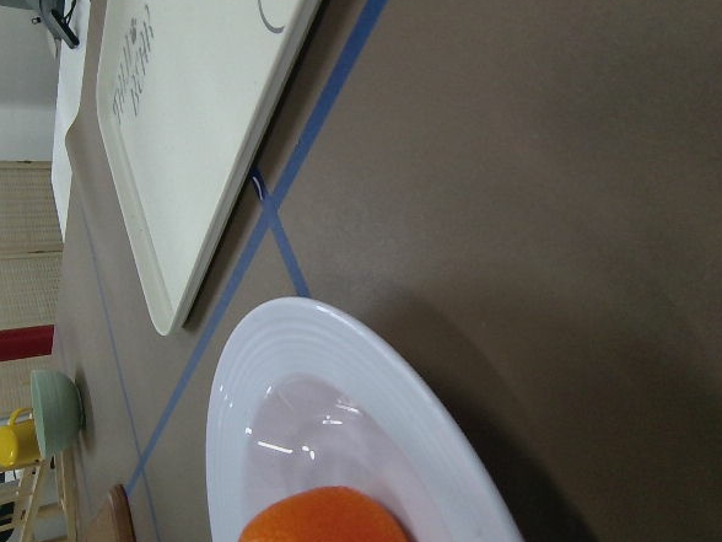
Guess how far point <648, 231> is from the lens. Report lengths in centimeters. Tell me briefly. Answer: Point <648, 231> lies at roughly 13.1 centimeters from the camera.
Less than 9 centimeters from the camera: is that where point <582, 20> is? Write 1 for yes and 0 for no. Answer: 0
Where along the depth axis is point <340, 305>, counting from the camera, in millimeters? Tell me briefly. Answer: Along the camera's viewing axis, point <340, 305> is 239 millimeters out.
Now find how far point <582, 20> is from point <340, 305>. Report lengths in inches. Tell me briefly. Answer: The 3D distance between point <340, 305> and point <582, 20> comes to 5.5 inches.
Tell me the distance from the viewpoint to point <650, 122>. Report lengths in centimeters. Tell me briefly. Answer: In this image, the depth of point <650, 122> is roughly 12.9 centimeters.
